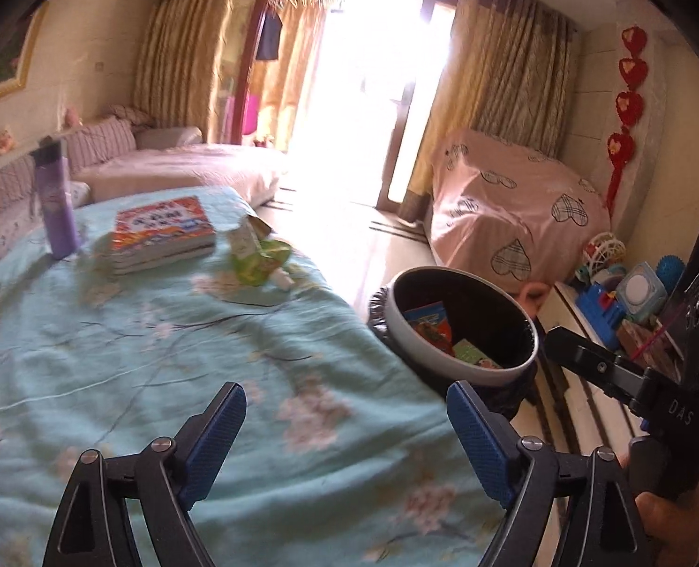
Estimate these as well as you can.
Please give distance of the spot at pixel (207, 239) from the spot at pixel (244, 505). [centimeters] Write numbers in words. Thirty-four centimetres.
what depth is the blue cloth near (154, 360) at
[centimeters] Write numbers in words. (Use 'unknown' if it's out of view.) Twenty-two centimetres.
Can you see the small white cap? Yes.
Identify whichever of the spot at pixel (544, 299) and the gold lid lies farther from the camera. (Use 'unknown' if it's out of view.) unknown
